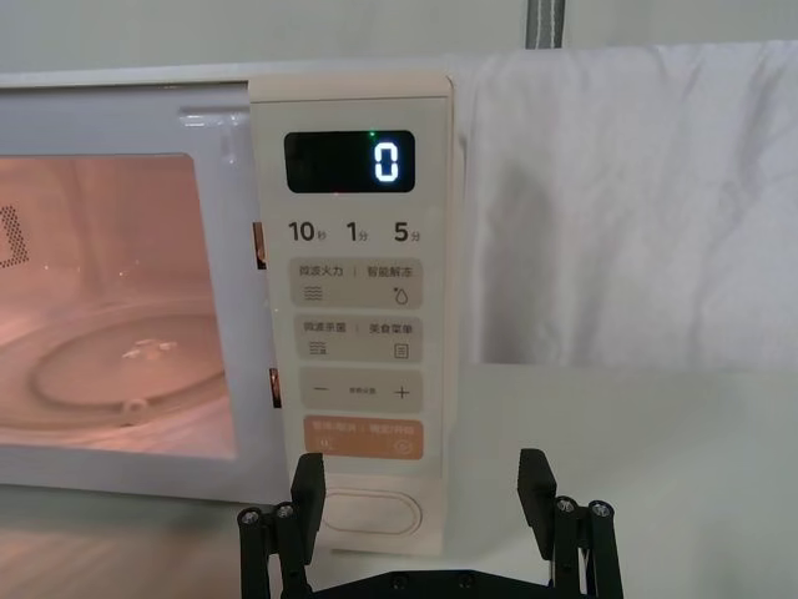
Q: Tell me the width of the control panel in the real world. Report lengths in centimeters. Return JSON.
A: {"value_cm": 8}
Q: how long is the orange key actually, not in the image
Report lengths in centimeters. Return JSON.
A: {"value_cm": 6}
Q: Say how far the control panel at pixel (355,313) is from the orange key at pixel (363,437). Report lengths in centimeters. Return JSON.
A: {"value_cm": 7}
